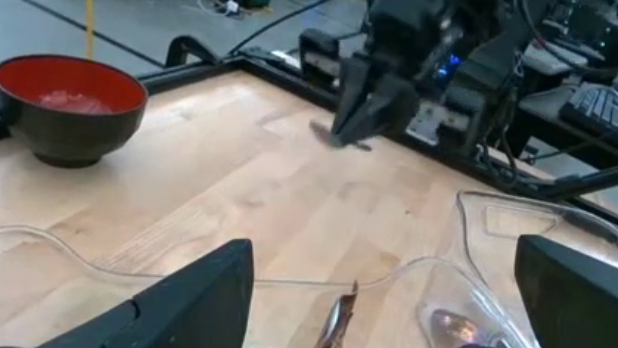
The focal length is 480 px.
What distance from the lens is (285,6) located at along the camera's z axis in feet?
15.678

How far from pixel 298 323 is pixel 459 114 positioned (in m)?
0.219

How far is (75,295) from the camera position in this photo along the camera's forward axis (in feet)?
1.018

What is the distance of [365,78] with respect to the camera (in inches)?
16.48

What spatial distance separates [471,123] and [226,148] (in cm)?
26.2

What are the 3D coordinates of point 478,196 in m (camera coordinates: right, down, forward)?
(0.226, 0.030, 0.625)

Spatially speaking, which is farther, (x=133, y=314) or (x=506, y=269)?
(x=506, y=269)

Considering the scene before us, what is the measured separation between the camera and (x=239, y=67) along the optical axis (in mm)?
745

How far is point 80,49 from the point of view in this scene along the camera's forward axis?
270.4 centimetres

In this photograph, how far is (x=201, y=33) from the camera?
3530 millimetres

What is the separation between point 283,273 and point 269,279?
0.048 ft

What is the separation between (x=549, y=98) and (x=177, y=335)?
1.042 meters

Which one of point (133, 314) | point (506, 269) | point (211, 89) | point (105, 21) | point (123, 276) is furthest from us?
point (105, 21)

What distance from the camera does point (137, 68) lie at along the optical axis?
2.680m

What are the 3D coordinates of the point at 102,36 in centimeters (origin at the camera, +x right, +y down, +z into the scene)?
(-122.6, -82.2, 289.7)

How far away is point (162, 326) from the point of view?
0.068 meters

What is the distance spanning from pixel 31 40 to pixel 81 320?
2.790 meters

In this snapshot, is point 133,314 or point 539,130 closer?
point 133,314

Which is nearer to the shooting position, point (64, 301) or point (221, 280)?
point (221, 280)

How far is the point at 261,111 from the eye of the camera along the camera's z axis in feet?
2.119

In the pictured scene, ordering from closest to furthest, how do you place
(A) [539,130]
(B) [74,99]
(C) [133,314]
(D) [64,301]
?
1. (C) [133,314]
2. (D) [64,301]
3. (B) [74,99]
4. (A) [539,130]

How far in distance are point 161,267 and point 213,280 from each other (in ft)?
0.941

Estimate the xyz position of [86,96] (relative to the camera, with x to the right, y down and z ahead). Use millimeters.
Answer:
(-201, -70, 441)
